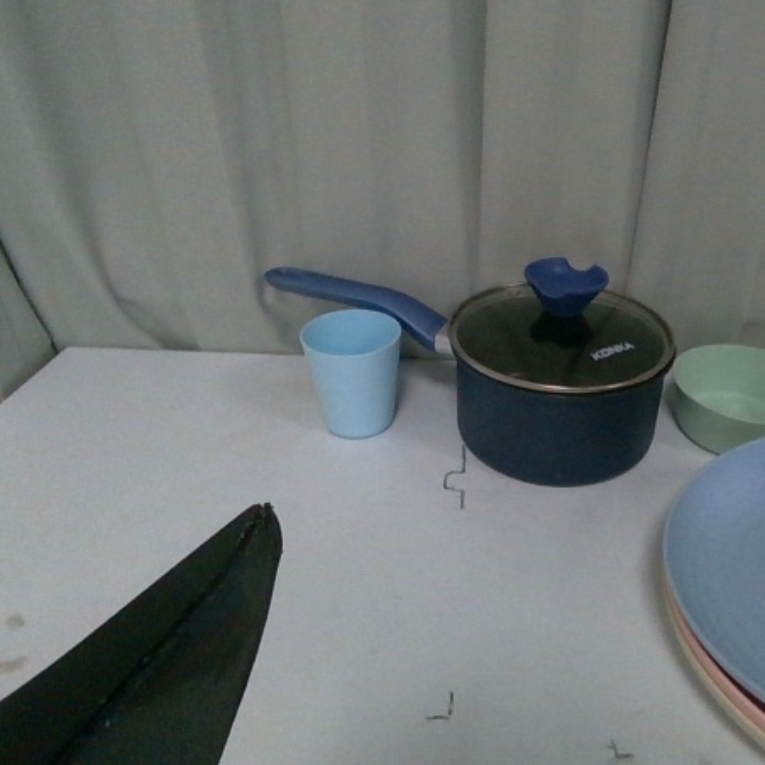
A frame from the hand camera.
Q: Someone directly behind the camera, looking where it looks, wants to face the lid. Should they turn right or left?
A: right
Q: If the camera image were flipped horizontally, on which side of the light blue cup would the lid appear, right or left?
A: left
